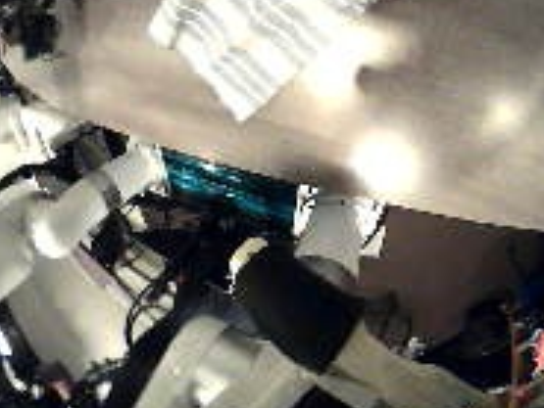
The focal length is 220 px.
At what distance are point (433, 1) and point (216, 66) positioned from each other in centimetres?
20.8

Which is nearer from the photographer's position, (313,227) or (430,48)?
(430,48)

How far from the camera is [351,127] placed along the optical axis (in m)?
0.198

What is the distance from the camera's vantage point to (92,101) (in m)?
0.332

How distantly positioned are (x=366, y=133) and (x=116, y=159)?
50.6 centimetres

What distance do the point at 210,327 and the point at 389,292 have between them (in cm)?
173.2

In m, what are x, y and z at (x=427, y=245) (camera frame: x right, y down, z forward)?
(0.910, 0.275, 1.161)

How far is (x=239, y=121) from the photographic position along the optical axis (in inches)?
8.96

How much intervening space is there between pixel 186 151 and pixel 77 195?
26.8 cm

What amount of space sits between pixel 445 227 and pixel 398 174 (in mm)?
1181

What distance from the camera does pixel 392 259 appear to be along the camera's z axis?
1.339 metres

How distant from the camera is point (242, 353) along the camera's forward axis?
7.99 inches

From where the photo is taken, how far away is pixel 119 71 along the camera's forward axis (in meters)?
0.259

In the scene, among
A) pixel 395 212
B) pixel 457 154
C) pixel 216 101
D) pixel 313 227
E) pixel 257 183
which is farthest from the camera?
pixel 395 212

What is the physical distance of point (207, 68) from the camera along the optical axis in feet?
0.649

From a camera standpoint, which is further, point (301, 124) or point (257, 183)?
point (257, 183)

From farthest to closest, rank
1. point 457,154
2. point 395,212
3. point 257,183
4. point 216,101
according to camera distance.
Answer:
point 395,212, point 257,183, point 216,101, point 457,154

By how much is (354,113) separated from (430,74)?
77 millimetres

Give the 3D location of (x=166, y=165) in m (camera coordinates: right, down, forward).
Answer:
(-0.253, -0.085, 0.491)

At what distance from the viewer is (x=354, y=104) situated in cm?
18.3

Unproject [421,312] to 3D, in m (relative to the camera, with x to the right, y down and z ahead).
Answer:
(1.244, 0.963, 1.594)

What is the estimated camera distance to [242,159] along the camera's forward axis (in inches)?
10.90
